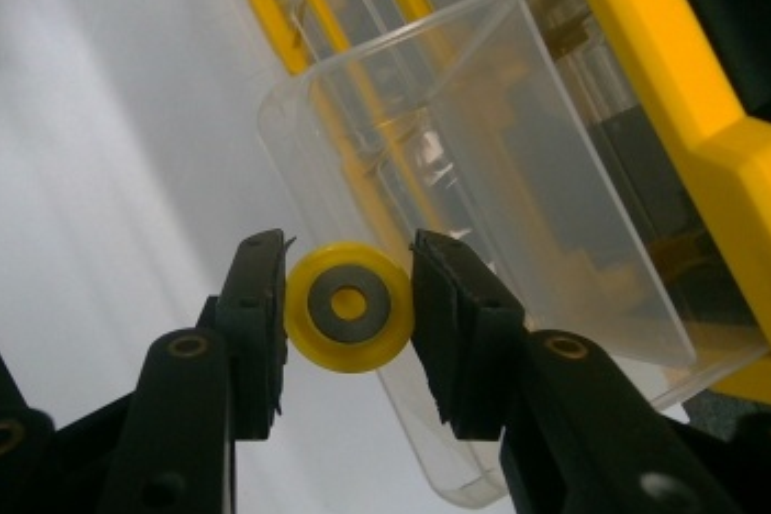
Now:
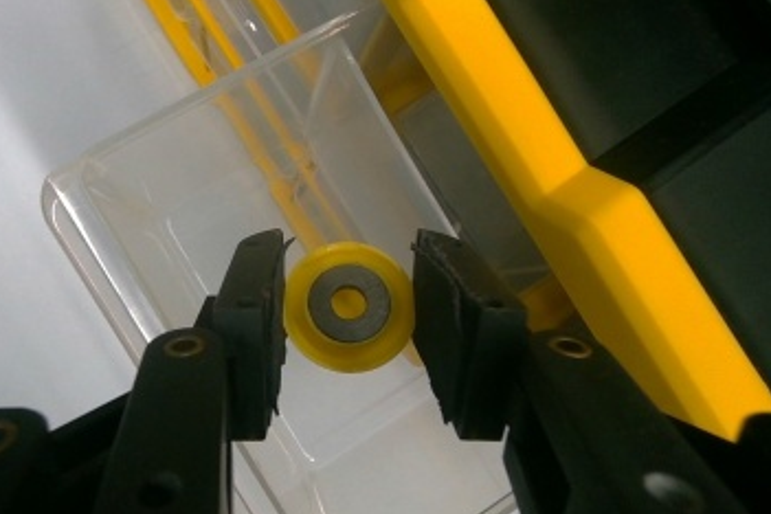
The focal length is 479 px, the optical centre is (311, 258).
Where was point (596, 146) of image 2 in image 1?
[755, 98]
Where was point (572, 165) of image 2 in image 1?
[731, 114]
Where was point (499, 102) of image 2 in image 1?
[672, 52]
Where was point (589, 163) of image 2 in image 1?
[748, 113]
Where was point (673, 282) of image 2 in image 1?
out of view
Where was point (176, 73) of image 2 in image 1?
[262, 49]
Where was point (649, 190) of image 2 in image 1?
out of view
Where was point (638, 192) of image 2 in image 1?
out of view
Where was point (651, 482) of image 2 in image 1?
on the gripper
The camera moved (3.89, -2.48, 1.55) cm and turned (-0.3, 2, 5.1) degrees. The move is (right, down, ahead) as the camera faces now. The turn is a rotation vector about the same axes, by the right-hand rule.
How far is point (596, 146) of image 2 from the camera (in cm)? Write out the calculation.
In image 1: (755, 98)
Lens distortion: small
Corrected for the turn = (755, 98) rotated by (0.3, -2, -5.1) degrees = (710, 63)
Shift in x = 710 - 596 = 114 px
Pixels from centre = 710 - 311 = 399 px
Depth = (focal length × move right - pixels from centre × move ahead) / shift = (479 × 3.89 - 399 × 1.55) / 114 = (1863.31 - 618.45) / 114 = 1244.86 / 114 = 10.9 cm
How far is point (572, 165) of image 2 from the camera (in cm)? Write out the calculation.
In image 1: (731, 114)
Lens distortion: small
Corrected for the turn = (731, 114) rotated by (0.3, -2, -5.1) degrees = (689, 80)
Shift in x = 689 - 572 = 117 px
Pixels from centre = 689 - 311 = 378 px
Depth = (focal length × move right - pixels from centre × move ahead) / shift = (479 × 3.89 - 378 × 1.55) / 117 = (1863.31 - 585.9) / 117 = 1277.41 / 117 = 10.9 cm
